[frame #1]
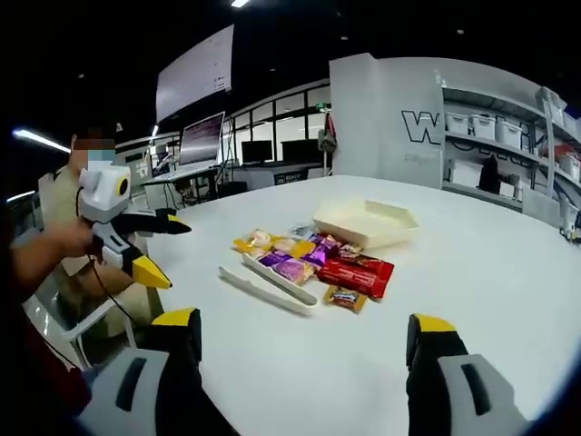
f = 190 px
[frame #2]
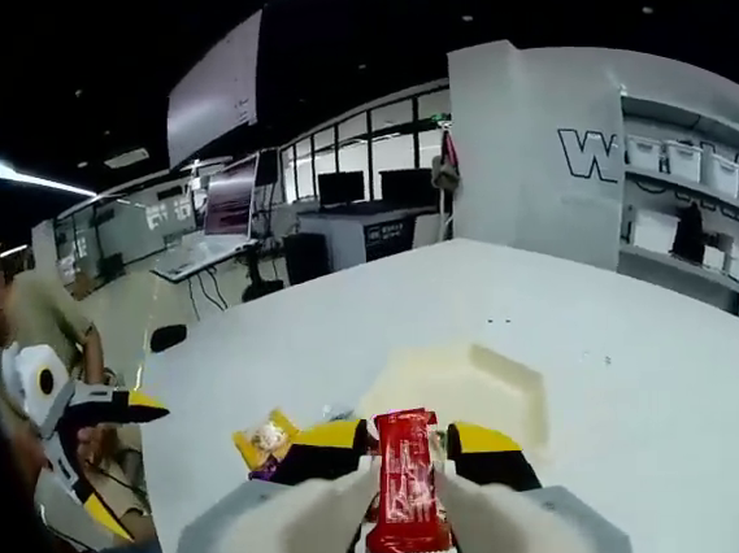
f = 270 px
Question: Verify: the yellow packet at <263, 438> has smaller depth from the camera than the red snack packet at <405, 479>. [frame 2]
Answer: No.

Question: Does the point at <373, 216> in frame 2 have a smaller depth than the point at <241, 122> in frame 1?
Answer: Yes.

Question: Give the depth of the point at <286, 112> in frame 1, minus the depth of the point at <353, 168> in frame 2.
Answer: -749 millimeters.

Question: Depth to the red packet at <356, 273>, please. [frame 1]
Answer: 220 millimeters.

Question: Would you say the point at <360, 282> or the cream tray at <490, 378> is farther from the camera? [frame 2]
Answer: The point at <360, 282>.

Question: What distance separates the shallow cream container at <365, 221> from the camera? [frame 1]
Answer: 408 millimeters.

